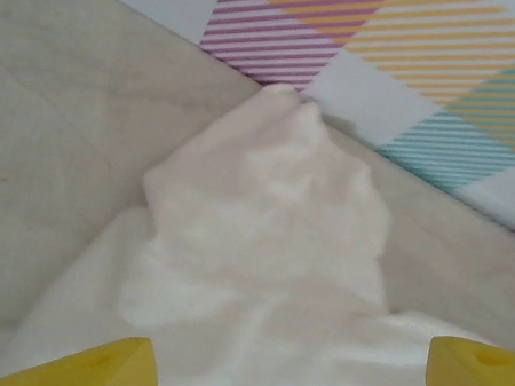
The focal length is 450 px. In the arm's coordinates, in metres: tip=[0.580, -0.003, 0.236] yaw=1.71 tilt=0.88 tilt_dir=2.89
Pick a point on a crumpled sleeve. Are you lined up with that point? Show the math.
Crumpled sleeve: at (271, 213)
Spot straight below the gripper: (144, 356)
Offset right in the picture ~ 0.082 m
Offset up in the picture ~ 0.099 m
Picture right, in the arm's axes = (cos(yaw), sin(yaw)) = (cos(1.71), sin(1.71)) = (-0.139, 0.990)
Picture up, in the arm's axes = (-sin(yaw), cos(yaw)) = (-0.990, -0.139)
Move = offset right * picture right + offset up * picture up = 0.082 * (-0.139, 0.990) + 0.099 * (-0.990, -0.139) = (-0.109, 0.067) m
New position = tip + move = (0.580, -0.003) + (-0.109, 0.067) = (0.471, 0.064) m
Distance to move = sqrt((-0.109)**2 + 0.067**2) = 0.128 m
Lined up (within 0.02 m)? 0.128 >= 0.02, so no
